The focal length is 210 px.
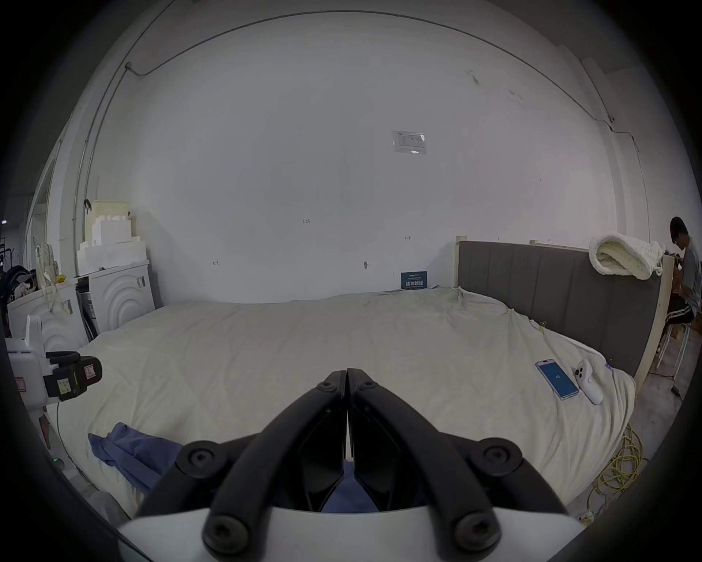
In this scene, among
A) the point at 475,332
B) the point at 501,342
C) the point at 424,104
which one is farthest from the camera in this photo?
the point at 424,104

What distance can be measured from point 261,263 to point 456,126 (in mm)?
1645

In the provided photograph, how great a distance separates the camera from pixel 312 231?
3.932 feet

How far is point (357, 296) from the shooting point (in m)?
1.198

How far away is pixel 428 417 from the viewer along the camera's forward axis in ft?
1.103

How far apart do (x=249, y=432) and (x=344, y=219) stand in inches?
44.23

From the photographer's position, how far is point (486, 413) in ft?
1.002

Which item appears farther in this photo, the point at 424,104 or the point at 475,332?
the point at 424,104

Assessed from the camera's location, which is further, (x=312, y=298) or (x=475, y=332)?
(x=312, y=298)

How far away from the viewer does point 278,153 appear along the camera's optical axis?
42.73 inches

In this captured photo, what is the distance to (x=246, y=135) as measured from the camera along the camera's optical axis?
3.405 feet

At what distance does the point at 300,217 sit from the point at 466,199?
1.099 m

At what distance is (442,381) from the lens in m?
0.430

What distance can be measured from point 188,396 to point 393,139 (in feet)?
5.097

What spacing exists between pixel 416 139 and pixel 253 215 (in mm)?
1156

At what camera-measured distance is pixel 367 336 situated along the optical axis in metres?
0.700

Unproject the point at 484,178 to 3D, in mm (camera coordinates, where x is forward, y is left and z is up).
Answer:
(1168, -954, 738)

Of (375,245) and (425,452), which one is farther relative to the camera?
(375,245)

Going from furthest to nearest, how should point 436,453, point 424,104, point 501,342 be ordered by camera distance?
point 424,104, point 501,342, point 436,453

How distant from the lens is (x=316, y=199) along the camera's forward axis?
1.163 meters

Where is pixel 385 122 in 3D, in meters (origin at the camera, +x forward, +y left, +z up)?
(1.073, -0.224, 1.028)

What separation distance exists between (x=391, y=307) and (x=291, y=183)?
91.8cm

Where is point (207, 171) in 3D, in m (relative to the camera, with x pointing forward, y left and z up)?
(1.064, 0.975, 0.752)
